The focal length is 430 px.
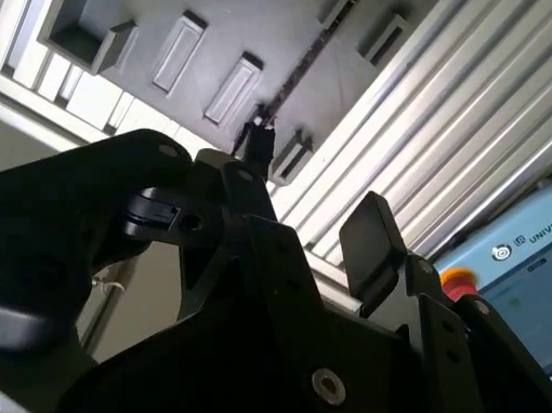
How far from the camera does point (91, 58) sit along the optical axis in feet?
0.923

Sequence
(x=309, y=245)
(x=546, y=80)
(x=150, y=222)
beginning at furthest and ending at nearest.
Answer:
(x=309, y=245)
(x=546, y=80)
(x=150, y=222)

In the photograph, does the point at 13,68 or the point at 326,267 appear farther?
the point at 326,267

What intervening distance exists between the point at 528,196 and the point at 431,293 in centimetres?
29.1

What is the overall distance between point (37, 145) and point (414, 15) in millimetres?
306

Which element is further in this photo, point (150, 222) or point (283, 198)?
point (283, 198)

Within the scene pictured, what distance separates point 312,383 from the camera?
6.3 cm

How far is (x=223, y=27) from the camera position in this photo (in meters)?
0.295

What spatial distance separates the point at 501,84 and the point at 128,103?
287 millimetres

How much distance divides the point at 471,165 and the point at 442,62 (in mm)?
95

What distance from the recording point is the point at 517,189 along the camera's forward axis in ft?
1.192

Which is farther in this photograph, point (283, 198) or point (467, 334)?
point (283, 198)

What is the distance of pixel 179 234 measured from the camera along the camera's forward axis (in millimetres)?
99

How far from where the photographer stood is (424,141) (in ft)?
1.123

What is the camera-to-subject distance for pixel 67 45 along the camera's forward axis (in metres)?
0.276

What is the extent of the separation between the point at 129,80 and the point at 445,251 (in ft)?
1.011

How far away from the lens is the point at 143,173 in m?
0.095

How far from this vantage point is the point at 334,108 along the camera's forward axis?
323mm

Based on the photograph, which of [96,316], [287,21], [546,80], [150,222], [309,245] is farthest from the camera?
[96,316]

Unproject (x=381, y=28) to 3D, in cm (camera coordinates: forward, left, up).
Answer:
(29.2, -7.4, 12.4)

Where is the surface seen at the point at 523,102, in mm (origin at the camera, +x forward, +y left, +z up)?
(323, -194, 82)

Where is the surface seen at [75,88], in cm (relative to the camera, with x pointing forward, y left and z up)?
(32.7, 15.1, 8.9)
